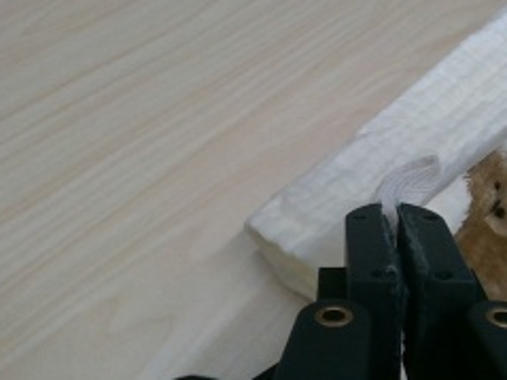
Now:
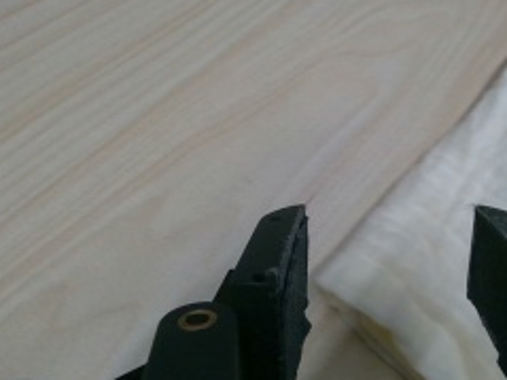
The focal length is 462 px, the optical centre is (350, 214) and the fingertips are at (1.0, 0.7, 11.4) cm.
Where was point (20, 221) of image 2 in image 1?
[83, 244]
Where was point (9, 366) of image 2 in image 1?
[68, 362]
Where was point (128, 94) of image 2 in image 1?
[174, 142]
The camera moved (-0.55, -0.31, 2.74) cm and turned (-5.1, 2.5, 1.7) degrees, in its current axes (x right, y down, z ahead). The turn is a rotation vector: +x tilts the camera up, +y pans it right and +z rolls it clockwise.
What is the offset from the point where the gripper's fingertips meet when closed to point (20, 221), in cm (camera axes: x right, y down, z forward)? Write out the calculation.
In image 1: (83, 244)
Lens distortion: small
Corrected for the turn = (83, 244) rotated by (5.1, -2.5, -1.7) degrees = (57, 211)
Shift in x = 57 - 20 = 37 px
Pixels from centre = 57 - 350 = -293 px
Depth = (focal length · move right - pixels from centre · move ahead) / shift = (462 · (-0.55) - (-293) · 2.74) / 37 = (-254.1 - (-802.82)) / 37 = 548.72 / 37 = 14.8 cm
Right of the camera = (x - centre x) · depth / focal length = (20 - 350) · 14.8 / 462 = -10.6 cm
Down from the camera = (y - centre y) · depth / focal length = (221 - 214) · 14.8 / 462 = 0.2 cm
From the fingertips = (right, down, depth) - fingertips = (-10.6, 0.2, 14.8) - (1.0, 0.7, 11.4) = (-11.6, -0.5, 3.4) cm
Is that point where the fingertips would close? no
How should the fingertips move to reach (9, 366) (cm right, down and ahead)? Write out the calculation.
In image 1: (68, 362)
Lens distortion: small
Corrected for the turn = (68, 362) rotated by (5.1, -2.5, -1.7) degrees = (51, 330)
Shift in x = 51 - 9 = 42 px
Pixels from centre = 51 - 350 = -299 px
Depth = (focal length · move right - pixels from centre · move ahead) / shift = (462 · (-0.55) - (-299) · 2.74) / 42 = (-254.1 - (-819.26)) / 42 = 565.16 / 42 = 13.5 cm
Right of the camera = (x - centre x) · depth / focal length = (9 - 350) · 13.5 / 462 = -10.0 cm
Down from the camera = (y - centre y) · depth / focal length = (366 - 214) · 13.5 / 462 = 4.4 cm
From the fingertips = (right, down, depth) - fingertips = (-10.0, 4.4, 13.5) - (1.0, 0.7, 11.4) = (-11.0, 3.7, 2.1) cm
Is that point where the fingertips would close? no
